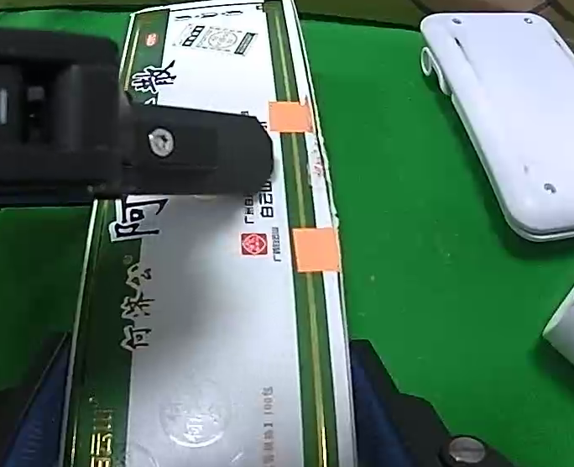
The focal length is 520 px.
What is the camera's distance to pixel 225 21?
147 mm

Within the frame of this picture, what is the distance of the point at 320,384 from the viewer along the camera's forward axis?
0.307 feet

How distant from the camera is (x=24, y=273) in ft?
0.49

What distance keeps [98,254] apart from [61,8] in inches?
7.32

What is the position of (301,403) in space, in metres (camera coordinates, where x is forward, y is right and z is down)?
(0.092, 0.003, 0.031)

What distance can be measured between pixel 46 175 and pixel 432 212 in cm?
12.7

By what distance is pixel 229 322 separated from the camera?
99 mm

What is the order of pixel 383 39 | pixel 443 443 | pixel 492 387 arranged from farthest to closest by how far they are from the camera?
1. pixel 383 39
2. pixel 492 387
3. pixel 443 443

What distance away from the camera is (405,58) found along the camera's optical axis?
20.0 centimetres

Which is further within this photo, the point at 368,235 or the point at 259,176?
the point at 368,235

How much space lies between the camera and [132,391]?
92 millimetres

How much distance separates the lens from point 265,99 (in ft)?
0.42

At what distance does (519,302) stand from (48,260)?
0.14 m

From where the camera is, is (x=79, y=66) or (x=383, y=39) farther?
(x=383, y=39)

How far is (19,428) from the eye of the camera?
0.241ft

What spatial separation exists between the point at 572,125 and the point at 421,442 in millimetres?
115

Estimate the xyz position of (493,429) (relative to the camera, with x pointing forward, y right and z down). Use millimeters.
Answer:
(124, 56, 52)

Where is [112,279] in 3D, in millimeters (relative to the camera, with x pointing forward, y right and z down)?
(105, -37, 10)

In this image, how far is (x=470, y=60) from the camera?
0.532 feet

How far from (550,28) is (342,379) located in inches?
6.41

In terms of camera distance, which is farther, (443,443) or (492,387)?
(492,387)

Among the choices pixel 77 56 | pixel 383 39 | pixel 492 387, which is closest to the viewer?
pixel 77 56
